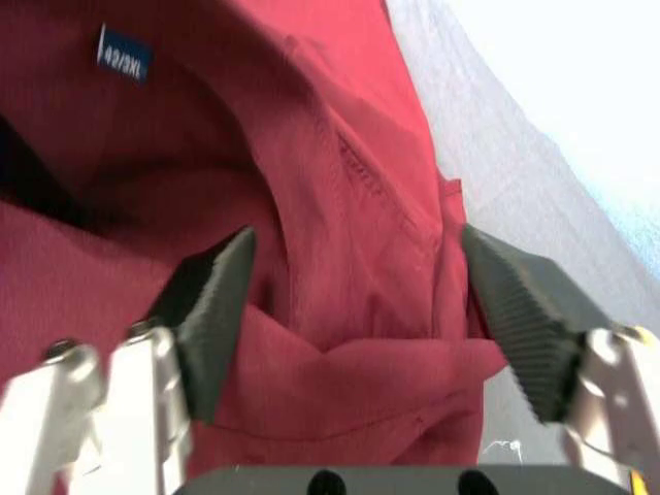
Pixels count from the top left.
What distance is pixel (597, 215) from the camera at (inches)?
14.2

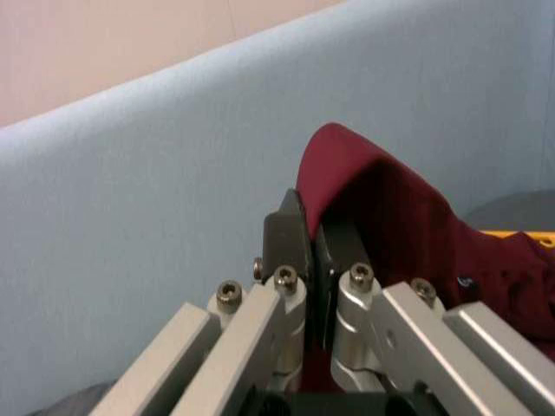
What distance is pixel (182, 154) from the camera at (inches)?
18.6

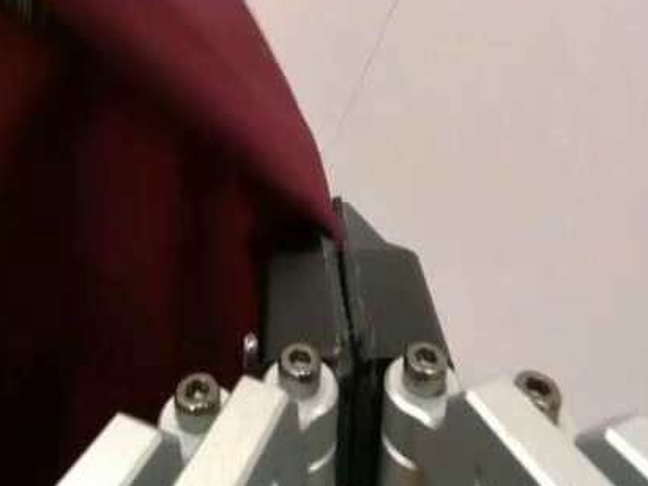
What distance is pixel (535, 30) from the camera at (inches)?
20.0

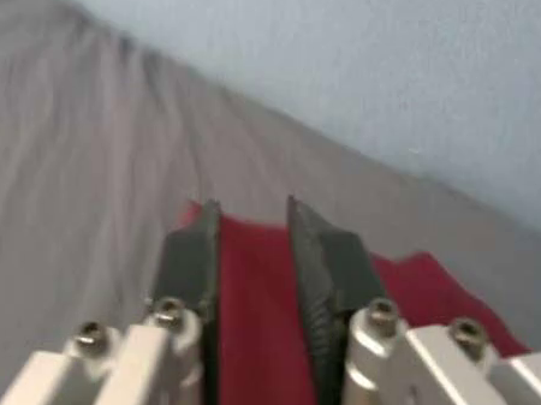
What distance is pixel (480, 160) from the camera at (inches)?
16.3

